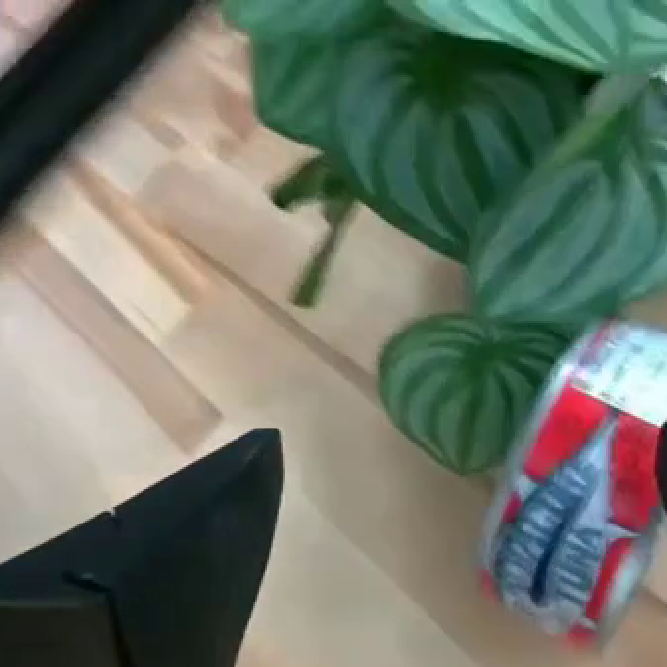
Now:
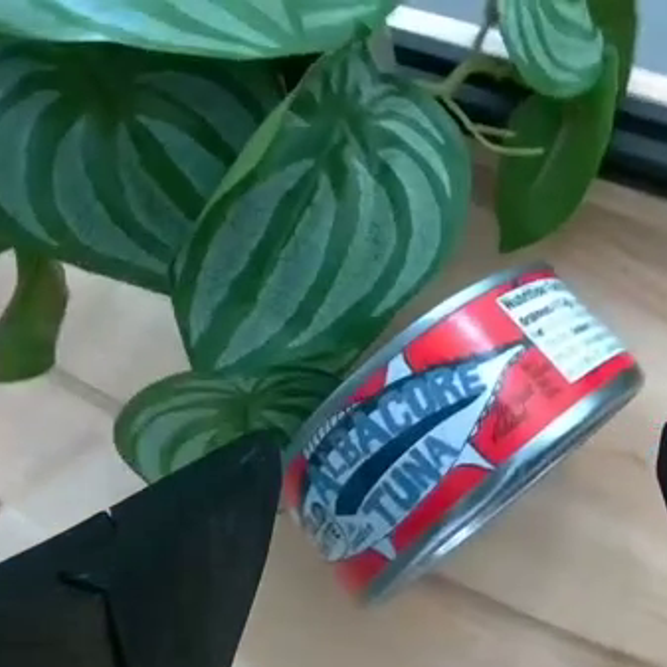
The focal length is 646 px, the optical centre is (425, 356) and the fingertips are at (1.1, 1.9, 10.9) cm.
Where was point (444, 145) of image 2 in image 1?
out of view
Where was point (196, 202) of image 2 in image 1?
[488, 183]
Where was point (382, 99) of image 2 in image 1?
[665, 123]
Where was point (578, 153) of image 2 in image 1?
out of view
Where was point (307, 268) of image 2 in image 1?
[577, 249]
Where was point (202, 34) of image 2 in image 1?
[557, 45]
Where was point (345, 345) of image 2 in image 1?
[591, 319]
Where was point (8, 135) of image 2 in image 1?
[369, 105]
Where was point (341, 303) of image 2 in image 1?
[599, 283]
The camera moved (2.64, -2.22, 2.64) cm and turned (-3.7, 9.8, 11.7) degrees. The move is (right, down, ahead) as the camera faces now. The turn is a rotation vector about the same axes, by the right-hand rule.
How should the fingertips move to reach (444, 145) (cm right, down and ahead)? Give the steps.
Match in image 1: out of view, so can't triangulate
Estimated depth ≈ 13.5 cm
Right of the camera = (x − centre x) × depth ÷ focal length = (444 − 425) × 13.5 ÷ 646 = 0.4 cm
Down from the camera = (y − centre y) × depth ÷ focal length = (145 − 356) × 13.5 ÷ 646 = -4.4 cm
From the fingertips = (right, down, depth) − fingertips = (0.4, -4.4, 13.5) − (1.1, 1.9, 10.9) = (-0.7, -6.3, 2.6) cm
Would closing now pinch that exact spot? no
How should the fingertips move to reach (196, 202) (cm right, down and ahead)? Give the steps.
Match in image 1: (488, 183)
Lens distortion: small
Without the rotation = (488, 183) rotated by (3.7, -9.8, -11.7) degrees = (337, 139)
Shift in x = 337 − 196 = 141 px
Pixels from centre = 337 − 425 = -88 px
Depth = (focal length × move right − pixels from centre × move ahead) ÷ shift = (646 × 2.64 − (-88) × 2.64) ÷ 141 = (1705.44 − (-232.32)) ÷ 141 = 1937.76 ÷ 141 = 13.7 cm
Right of the camera = (x − centre x) × depth ÷ focal length = (196 − 425) × 13.7 ÷ 646 = -4.9 cm
Down from the camera = (y − centre y) × depth ÷ focal length = (202 − 356) × 13.7 ÷ 646 = -3.3 cm
From the fingertips = (right, down, depth) − fingertips = (-4.9, -3.3, 13.7) − (1.1, 1.9, 10.9) = (-6.0, -5.2, 2.8) cm
Would closing now pinch that exact spot? no
